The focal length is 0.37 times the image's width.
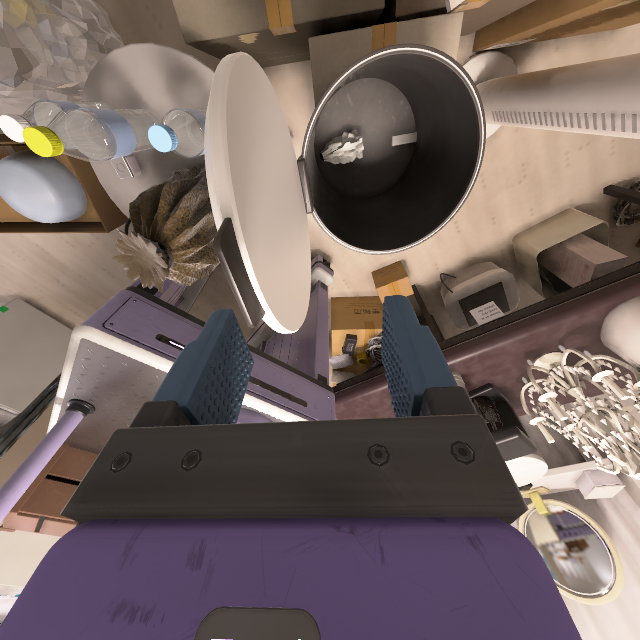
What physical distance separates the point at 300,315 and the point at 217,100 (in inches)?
7.96

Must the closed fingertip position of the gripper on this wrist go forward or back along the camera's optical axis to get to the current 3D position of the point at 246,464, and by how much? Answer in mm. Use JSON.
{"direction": "back", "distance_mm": 72}

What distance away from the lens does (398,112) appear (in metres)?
0.572

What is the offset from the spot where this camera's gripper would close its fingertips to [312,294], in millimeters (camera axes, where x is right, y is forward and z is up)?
(-30, 1045, 121)

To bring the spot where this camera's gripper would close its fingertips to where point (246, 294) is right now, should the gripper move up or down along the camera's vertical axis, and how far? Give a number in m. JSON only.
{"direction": "up", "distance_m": 0.024}

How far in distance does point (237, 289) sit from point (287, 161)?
20.8 centimetres

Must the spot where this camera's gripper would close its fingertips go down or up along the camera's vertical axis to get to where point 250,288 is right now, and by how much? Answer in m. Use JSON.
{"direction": "up", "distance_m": 0.029}

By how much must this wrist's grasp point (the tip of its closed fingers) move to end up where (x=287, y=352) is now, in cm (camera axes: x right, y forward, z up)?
(-13.6, 99.5, -13.4)

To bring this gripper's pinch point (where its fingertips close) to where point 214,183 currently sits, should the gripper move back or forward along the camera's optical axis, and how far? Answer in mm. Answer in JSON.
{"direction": "forward", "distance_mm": 31}

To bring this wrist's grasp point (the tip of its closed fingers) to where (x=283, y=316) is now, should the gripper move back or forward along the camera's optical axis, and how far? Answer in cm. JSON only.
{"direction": "forward", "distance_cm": 11.4}

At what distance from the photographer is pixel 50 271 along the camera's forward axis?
1443mm

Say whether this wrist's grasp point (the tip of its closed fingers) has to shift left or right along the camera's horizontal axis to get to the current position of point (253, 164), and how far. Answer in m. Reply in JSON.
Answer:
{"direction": "left", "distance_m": 0.046}

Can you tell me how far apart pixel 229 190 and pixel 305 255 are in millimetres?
205

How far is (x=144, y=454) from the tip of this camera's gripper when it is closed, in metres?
0.082

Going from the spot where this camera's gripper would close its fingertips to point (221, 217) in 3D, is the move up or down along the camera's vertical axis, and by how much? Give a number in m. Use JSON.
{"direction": "up", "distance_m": 0.072}

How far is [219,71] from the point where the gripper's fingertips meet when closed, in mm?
181

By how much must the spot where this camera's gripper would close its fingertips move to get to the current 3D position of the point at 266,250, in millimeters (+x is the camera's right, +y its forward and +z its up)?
(-39, 81, 63)

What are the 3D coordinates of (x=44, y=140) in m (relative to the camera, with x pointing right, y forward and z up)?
(-0.346, 0.328, 0.225)

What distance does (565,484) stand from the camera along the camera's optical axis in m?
1.432

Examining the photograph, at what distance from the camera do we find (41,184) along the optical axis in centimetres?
73.7
